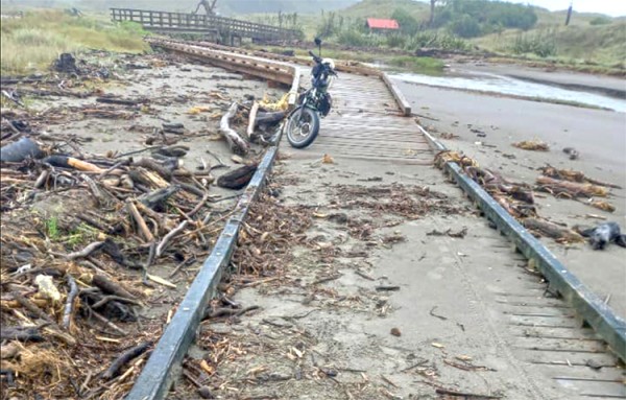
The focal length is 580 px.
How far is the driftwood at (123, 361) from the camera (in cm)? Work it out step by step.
Endpoints: (102, 378), (146, 341)
Physical size: about 32.4 cm
Size in the image = sqrt((146 - 102)^2 + (378 - 341)^2) = 57 px
Distance = focal length * physical size / size in the image = 580 * 32.4 / 57 = 329.7 cm
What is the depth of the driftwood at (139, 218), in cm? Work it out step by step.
Endpoints: (127, 199), (152, 242)
Physical size: about 44.5 cm
Size in the image = sqrt((152 - 127)^2 + (242 - 199)^2) = 50 px
Distance = focal length * physical size / size in the image = 580 * 44.5 / 50 = 516.2 cm
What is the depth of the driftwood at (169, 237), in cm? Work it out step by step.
Endpoints: (187, 219), (154, 255)
Physical size: about 43.5 cm
Size in the image = sqrt((187 - 154)^2 + (255 - 219)^2) = 49 px
Distance = focal length * physical size / size in the image = 580 * 43.5 / 49 = 514.9 cm
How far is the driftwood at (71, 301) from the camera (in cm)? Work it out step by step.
Endpoints: (73, 276), (67, 328)
Physical size: about 30.9 cm
Size in the image = sqrt((73 - 67)^2 + (328 - 276)^2) = 52 px
Distance = focal length * physical size / size in the image = 580 * 30.9 / 52 = 344.7 cm
